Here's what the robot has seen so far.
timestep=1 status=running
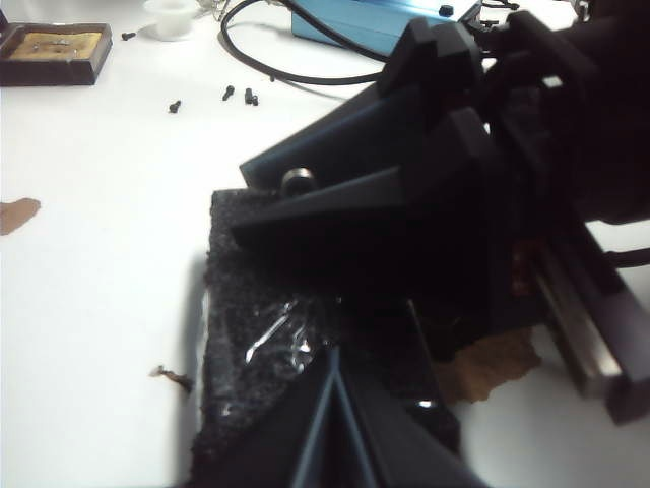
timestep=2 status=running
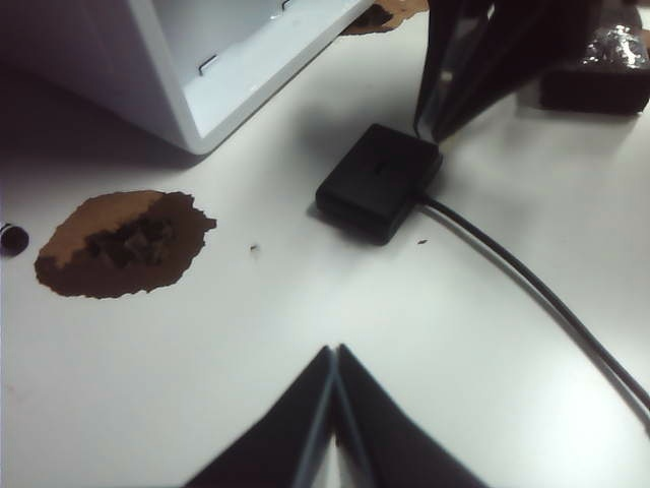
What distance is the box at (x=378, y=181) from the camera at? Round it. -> approx. 26 cm
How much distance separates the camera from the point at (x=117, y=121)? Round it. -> approx. 34 cm
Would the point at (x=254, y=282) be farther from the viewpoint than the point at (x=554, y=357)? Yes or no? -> yes
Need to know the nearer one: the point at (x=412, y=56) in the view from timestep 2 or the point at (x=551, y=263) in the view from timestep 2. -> the point at (x=551, y=263) in the view from timestep 2
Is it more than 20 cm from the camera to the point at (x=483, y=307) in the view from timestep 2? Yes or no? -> yes
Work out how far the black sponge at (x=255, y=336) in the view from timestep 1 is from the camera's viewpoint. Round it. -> approx. 13 cm
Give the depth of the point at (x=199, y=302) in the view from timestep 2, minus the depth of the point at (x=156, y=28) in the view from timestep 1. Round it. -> -12 cm
